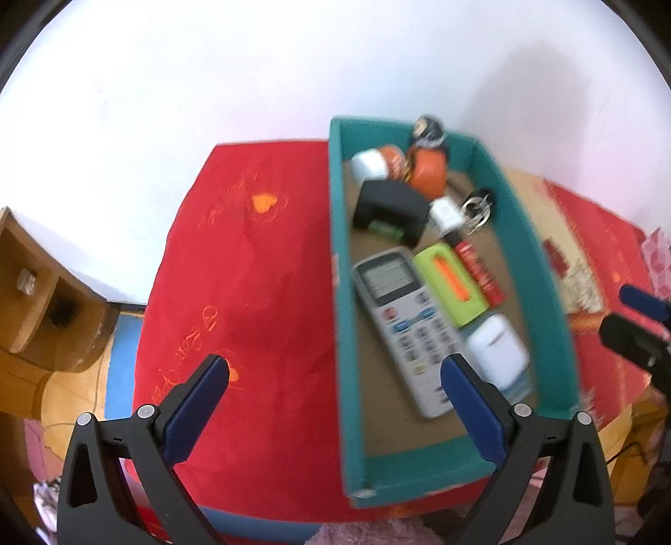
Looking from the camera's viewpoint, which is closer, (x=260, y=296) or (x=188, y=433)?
(x=188, y=433)

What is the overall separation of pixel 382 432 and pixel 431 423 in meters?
0.038

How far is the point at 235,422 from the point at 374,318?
139 millimetres

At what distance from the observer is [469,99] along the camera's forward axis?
0.811 feet

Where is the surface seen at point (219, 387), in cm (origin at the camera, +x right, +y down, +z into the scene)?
(-4.8, 4.5, 9.4)

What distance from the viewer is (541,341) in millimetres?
170

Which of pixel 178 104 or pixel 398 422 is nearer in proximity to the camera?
pixel 398 422

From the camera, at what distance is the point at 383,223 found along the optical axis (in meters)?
0.221

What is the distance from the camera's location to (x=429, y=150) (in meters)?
0.231

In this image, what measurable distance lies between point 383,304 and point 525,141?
0.378m

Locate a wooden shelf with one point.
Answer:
(38, 294)

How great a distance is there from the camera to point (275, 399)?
18.2 cm

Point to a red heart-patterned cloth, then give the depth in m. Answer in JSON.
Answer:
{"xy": [252, 294], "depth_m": 0.226}

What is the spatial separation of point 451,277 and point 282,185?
20.9 centimetres

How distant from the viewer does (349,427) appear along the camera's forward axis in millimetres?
118

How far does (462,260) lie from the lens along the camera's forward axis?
0.218 m

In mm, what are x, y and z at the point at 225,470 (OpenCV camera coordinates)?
(-87, 154, 151)

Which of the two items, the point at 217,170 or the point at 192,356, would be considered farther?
the point at 217,170

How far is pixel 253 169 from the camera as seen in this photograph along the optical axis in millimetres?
303
